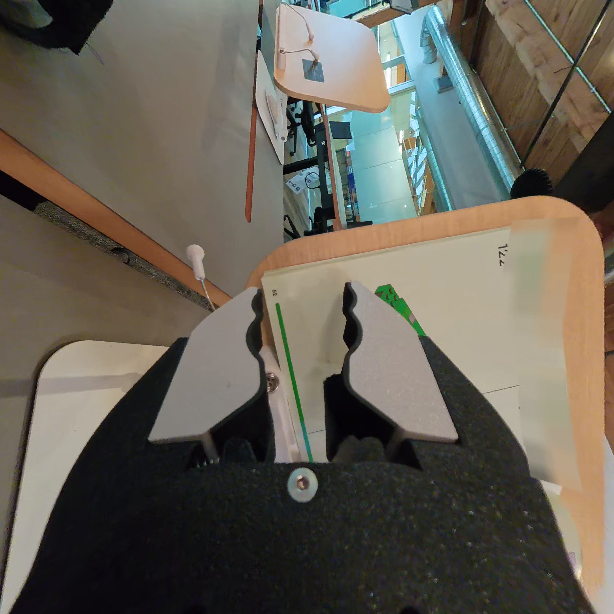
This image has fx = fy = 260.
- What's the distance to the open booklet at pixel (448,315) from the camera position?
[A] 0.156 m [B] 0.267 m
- A
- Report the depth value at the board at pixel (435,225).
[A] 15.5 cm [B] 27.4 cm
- A
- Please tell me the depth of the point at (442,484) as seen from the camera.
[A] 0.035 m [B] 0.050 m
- B
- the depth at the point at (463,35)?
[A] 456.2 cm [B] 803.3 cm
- A
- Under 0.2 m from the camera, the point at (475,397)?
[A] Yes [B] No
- A
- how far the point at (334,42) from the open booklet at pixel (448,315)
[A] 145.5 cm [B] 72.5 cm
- B
